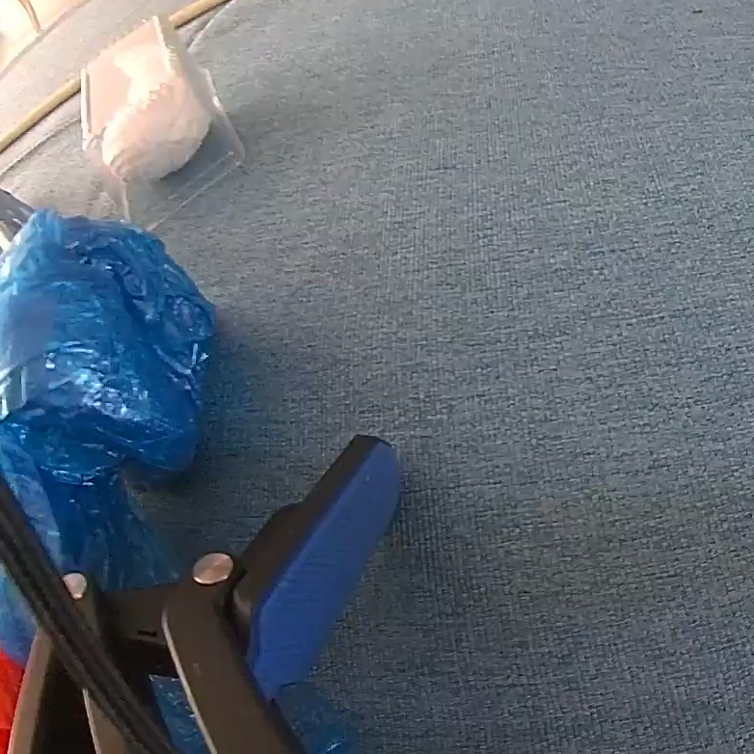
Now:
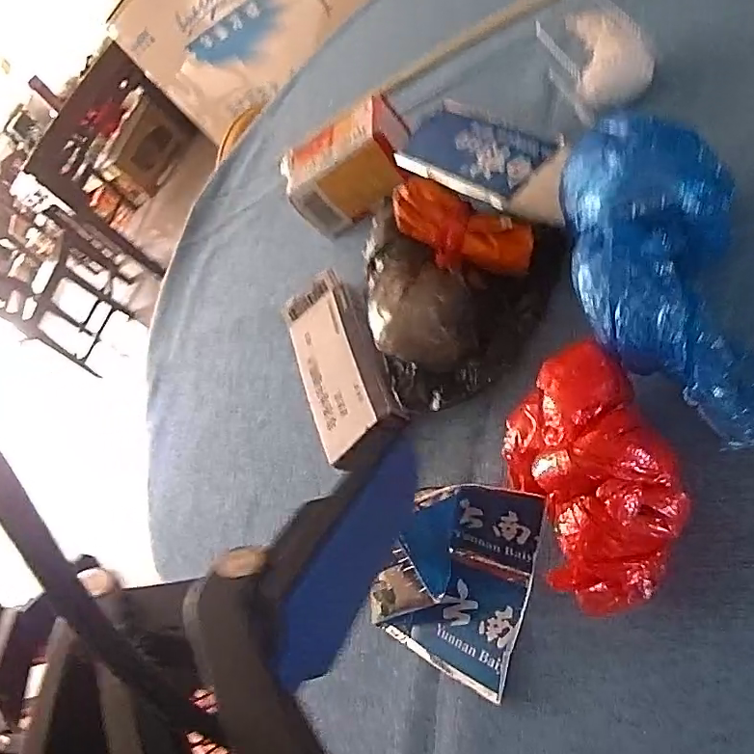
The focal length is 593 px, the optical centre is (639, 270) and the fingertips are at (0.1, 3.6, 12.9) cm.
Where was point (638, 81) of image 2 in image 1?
[171, 147]
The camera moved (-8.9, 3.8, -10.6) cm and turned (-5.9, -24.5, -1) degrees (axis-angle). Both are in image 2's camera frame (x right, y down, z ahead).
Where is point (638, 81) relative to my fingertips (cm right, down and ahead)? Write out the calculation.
In image 1: (171, 147)
Lens distortion: too large to triangulate
Depth by eye ≈ 33.5 cm
Right of the camera ≈ -0.1 cm
Down from the camera ≈ -11.1 cm
From the fingertips = (right, down, depth) - fingertips = (-0.1, -11.1, 33.5) - (0.1, 3.6, 12.9) = (-0.2, -14.7, 20.6) cm
Would closing now pinch that exact spot? no
